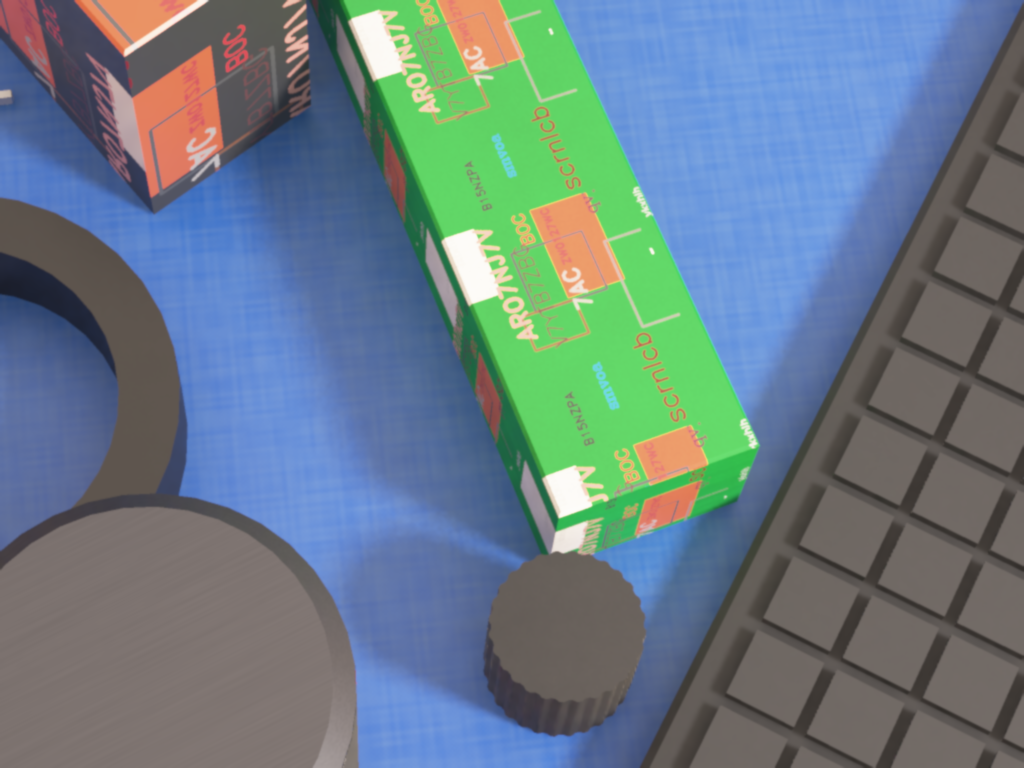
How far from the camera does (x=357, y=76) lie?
0.56 m

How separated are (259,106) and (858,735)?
0.20m

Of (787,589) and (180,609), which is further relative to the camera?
(787,589)

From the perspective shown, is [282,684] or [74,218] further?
[74,218]

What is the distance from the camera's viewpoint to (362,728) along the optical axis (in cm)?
52.4

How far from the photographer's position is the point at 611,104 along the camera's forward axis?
588 millimetres

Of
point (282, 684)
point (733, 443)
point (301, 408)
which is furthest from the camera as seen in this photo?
point (301, 408)

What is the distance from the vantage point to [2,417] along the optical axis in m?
0.55

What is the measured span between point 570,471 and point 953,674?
94mm

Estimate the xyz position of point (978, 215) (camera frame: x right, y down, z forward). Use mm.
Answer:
(110, -40, 563)

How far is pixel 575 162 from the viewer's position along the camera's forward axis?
53.9cm

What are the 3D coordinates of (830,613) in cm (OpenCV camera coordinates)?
(6.9, 5.0, 52.2)

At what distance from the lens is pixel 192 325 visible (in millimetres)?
559

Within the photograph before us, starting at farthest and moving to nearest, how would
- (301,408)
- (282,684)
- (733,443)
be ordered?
(301,408) → (733,443) → (282,684)

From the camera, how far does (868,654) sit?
1.701 ft

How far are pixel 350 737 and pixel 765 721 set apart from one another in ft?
0.43

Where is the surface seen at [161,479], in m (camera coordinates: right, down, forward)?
(-0.076, 0.021, 0.518)

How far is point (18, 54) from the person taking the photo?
580mm

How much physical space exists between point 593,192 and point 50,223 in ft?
0.40

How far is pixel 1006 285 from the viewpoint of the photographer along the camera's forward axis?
0.56 m

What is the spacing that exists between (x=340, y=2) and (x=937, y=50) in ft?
0.50

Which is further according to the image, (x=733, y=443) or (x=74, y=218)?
(x=74, y=218)

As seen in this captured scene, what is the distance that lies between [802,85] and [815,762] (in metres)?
0.18
